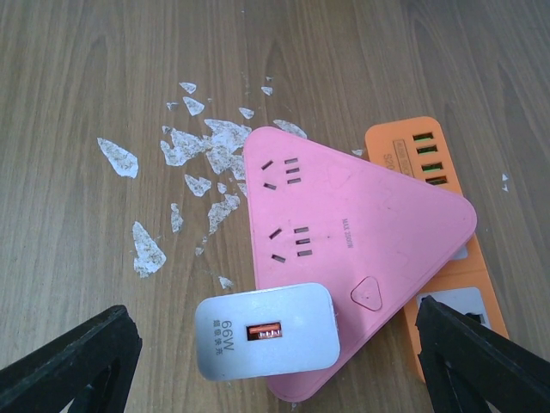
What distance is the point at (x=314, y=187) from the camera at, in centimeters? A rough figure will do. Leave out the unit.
19
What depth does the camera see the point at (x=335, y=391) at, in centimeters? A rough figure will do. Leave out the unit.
19
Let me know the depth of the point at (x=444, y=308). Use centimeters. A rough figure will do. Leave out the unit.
8
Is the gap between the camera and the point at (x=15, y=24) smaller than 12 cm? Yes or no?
no
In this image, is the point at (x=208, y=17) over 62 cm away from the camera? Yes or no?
no
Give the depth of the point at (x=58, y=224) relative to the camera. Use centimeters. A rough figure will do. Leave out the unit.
20
